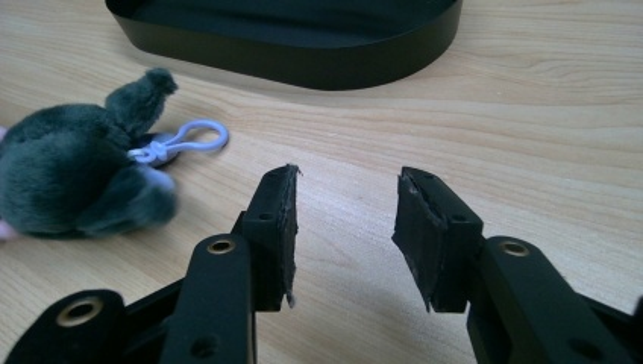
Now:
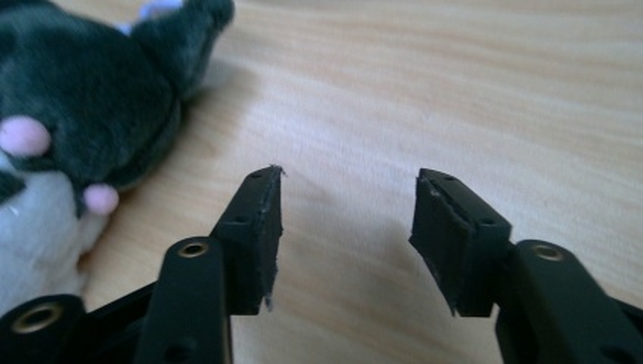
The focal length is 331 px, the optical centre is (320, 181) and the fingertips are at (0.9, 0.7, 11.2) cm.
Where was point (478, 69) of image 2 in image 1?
[492, 153]
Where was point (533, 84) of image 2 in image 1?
[545, 166]
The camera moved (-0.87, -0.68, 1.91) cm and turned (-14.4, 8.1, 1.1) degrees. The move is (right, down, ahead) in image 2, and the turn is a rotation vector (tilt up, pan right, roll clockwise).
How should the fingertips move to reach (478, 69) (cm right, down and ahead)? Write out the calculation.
Match in image 1: (492, 153)
Lens distortion: small
Corrected for the turn = (492, 153) rotated by (14.4, -8.1, -1.1) degrees = (442, 67)
Parallax in x = 442 − 478 = -36 px
Pixels from centre = 442 − 320 = 122 px
Depth = (focal length × move right − pixels from centre × move ahead) ÷ parallax = (331 × (-0.87) − 122 × 1.91) ÷ (-36) = (-287.97 − 233.02) ÷ (-36) = -520.99 ÷ (-36) = 14.5 cm
Right of the camera = (x − centre x) × depth ÷ focal length = (478 − 320) × 14.5 ÷ 331 = 6.9 cm
Down from the camera = (y − centre y) × depth ÷ focal length = (69 − 181) × 14.5 ÷ 331 = -4.9 cm
Offset = (right, down, depth) − fingertips = (6.9, -4.9, 14.5) − (0.9, 0.7, 11.2) = (6.0, -5.6, 3.3) cm
Between the fingers? no
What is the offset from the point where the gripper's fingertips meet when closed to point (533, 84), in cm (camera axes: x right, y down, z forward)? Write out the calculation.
Match in image 1: (545, 166)
Lens distortion: small
Corrected for the turn = (545, 166) rotated by (14.4, -8.1, -1.1) degrees = (489, 81)
Parallax in x = 489 − 533 = -44 px
Pixels from centre = 489 − 320 = 169 px
Depth = (focal length × move right − pixels from centre × move ahead) ÷ parallax = (331 × (-0.87) − 169 × 1.91) ÷ (-44) = (-287.97 − 322.79) ÷ (-44) = -610.76 ÷ (-44) = 13.9 cm
Right of the camera = (x − centre x) × depth ÷ focal length = (533 − 320) × 13.9 ÷ 331 = 8.9 cm
Down from the camera = (y − centre y) × depth ÷ focal length = (84 − 181) × 13.9 ÷ 331 = -4.1 cm
Offset = (right, down, depth) − fingertips = (8.9, -4.1, 13.9) − (0.9, 0.7, 11.2) = (8.0, -4.8, 2.7) cm
Between the fingers? no
